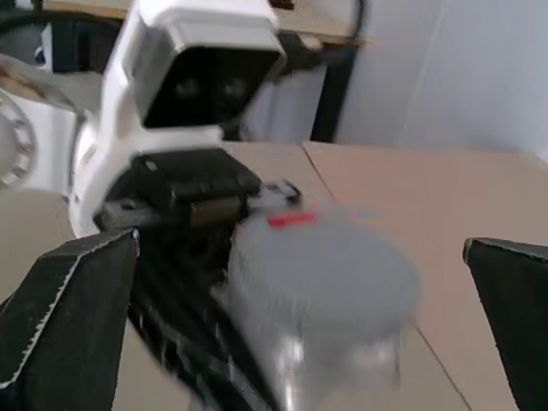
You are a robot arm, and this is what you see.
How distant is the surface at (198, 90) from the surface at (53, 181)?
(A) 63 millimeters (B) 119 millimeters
B
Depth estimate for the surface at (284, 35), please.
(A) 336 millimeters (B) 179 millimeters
B
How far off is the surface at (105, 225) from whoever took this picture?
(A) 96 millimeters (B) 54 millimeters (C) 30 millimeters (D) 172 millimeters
D
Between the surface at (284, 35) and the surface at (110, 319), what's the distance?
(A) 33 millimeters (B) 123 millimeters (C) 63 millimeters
B
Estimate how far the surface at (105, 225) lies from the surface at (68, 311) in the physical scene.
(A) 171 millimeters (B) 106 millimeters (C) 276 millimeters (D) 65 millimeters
B
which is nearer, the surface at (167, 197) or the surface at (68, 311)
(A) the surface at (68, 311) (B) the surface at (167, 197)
A
